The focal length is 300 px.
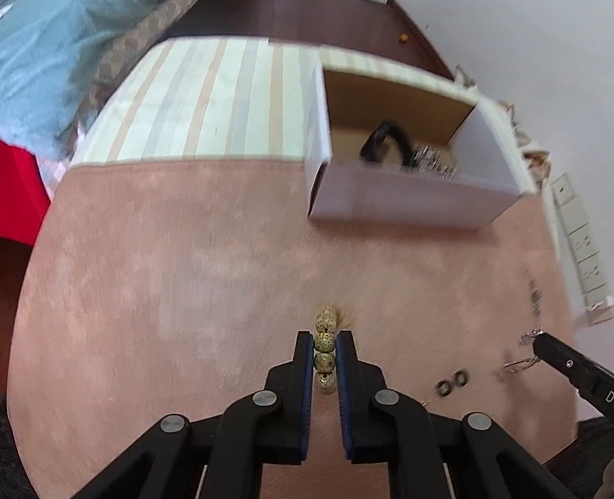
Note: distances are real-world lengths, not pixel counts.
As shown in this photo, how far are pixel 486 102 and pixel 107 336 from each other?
58.7cm

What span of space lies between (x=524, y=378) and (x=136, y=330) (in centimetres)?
32.9

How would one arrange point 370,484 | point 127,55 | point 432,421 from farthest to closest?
point 127,55
point 370,484
point 432,421

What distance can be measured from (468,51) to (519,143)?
2.162ft

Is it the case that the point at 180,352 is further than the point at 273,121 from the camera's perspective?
No

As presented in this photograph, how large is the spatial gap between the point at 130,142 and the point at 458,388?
36.7cm

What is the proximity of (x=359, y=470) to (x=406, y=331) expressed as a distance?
0.110 meters

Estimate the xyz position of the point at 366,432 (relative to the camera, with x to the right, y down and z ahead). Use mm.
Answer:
(14, 45, 63)

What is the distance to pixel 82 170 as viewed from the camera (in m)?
0.223

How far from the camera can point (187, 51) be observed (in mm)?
321

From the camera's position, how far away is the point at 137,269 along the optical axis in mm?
197

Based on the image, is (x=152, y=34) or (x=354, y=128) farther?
(x=152, y=34)

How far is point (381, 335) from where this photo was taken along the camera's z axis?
0.207 meters

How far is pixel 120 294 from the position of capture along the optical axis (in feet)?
0.614

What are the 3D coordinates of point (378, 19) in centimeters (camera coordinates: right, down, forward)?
(44.3, -151.5, 148.9)

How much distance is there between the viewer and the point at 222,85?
296 mm

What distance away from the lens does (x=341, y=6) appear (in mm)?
1503

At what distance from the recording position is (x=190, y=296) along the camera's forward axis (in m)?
0.197

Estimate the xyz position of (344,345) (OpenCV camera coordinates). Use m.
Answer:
(0.013, 0.035, 0.105)

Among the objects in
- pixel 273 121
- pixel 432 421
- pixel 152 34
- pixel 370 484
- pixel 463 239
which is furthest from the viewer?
pixel 152 34

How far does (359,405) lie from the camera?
7.1 centimetres

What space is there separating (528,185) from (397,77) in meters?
0.238

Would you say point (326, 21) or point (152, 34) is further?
point (326, 21)
